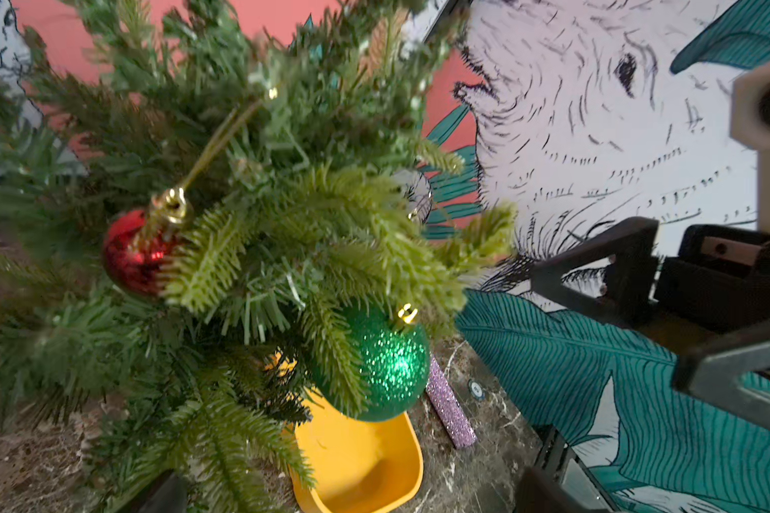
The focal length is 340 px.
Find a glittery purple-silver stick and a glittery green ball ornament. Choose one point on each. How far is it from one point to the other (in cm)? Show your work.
Glittery purple-silver stick: pixel (442, 398), depth ≈ 56.1 cm
Glittery green ball ornament: pixel (395, 351), depth ≈ 14.4 cm
Gap across the image ≈ 19.5 cm
Depth gap = 56.1 - 14.4 = 41.7 cm
Total distance = √(gap across the image² + depth gap²) = √(19.5² + 41.7²) = 46.0 cm
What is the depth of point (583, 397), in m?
0.68
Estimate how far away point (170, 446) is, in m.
0.16
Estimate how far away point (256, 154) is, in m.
0.10
